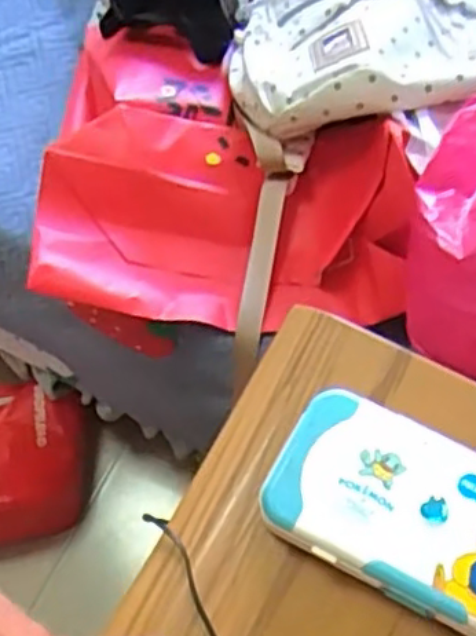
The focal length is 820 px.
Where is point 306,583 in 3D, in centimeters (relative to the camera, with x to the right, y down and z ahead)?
(4.2, 16.2, 48.1)

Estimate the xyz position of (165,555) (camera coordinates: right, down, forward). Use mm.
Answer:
(-45, 149, 502)

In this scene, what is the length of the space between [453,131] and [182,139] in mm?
286

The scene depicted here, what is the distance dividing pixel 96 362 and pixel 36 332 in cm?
8.8

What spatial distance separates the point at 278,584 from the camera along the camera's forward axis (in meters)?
0.483

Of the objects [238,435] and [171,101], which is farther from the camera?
[171,101]

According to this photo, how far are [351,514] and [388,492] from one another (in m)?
0.025

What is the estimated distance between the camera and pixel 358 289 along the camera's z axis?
809 millimetres

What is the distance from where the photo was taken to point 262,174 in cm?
86.5

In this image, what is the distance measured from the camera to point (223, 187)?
0.885 metres

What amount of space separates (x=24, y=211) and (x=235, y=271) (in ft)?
0.791

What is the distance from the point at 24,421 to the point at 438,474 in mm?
864

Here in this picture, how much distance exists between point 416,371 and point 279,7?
1.829 feet

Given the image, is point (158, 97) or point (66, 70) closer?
point (158, 97)

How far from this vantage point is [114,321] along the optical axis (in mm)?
886

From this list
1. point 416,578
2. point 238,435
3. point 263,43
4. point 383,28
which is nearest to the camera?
point 416,578

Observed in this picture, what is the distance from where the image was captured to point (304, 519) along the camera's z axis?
45.7 cm

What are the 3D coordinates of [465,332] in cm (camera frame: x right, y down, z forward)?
(18.5, 1.3, 66.3)

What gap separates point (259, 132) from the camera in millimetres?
852

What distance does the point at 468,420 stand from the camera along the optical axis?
51.8 centimetres

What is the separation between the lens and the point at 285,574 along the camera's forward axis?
1.592 ft

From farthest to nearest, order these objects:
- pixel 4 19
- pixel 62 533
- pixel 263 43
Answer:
pixel 62 533 > pixel 4 19 > pixel 263 43

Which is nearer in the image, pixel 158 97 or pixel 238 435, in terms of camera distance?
pixel 238 435
